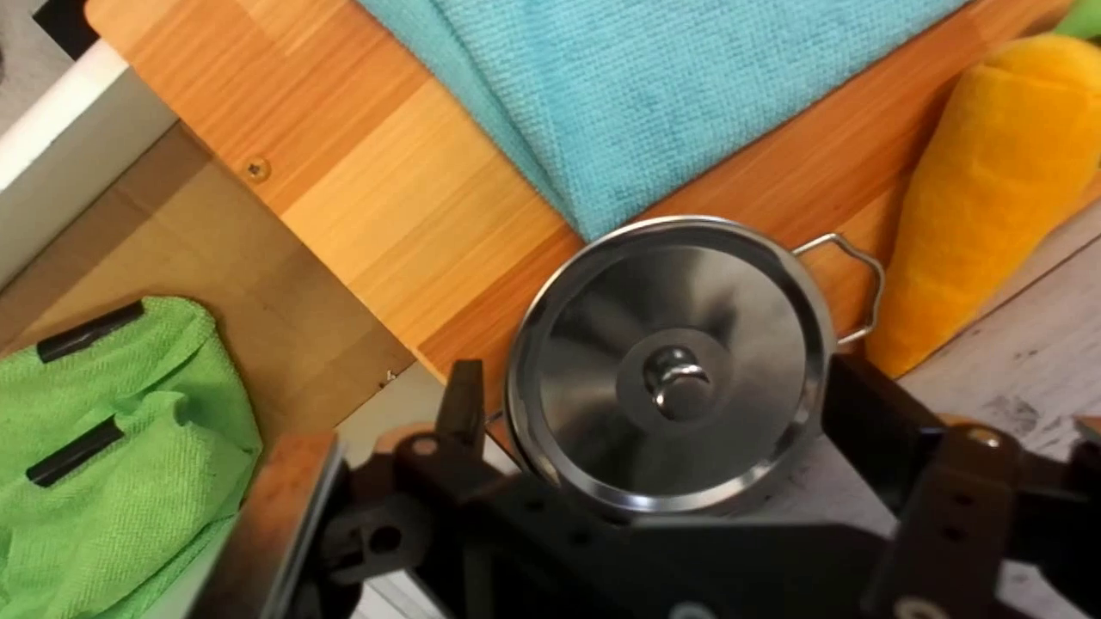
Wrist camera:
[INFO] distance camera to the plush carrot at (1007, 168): 18.3 cm
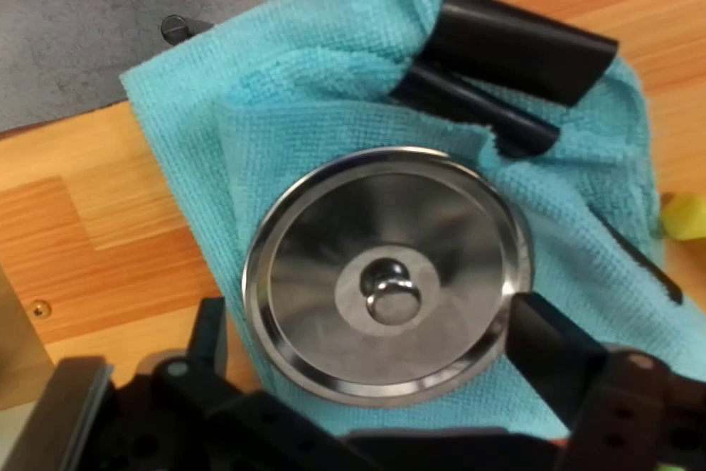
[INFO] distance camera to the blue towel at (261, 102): 15.8 cm
